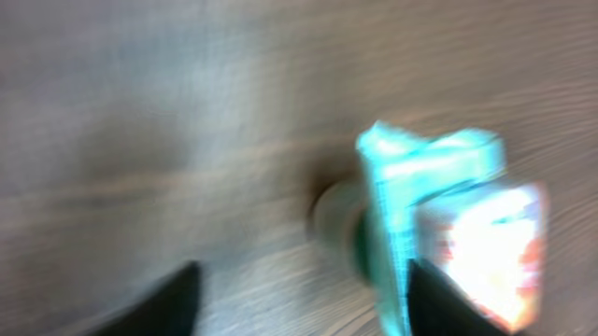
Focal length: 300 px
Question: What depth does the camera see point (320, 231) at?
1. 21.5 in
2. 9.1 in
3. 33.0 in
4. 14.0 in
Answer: 2

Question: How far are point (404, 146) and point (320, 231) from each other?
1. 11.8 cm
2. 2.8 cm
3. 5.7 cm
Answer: 1

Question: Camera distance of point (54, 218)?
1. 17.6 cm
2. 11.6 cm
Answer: 1

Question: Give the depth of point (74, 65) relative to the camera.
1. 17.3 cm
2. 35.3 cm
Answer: 1

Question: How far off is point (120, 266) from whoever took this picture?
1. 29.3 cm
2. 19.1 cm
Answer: 2

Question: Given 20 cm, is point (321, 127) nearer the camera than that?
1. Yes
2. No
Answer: 2

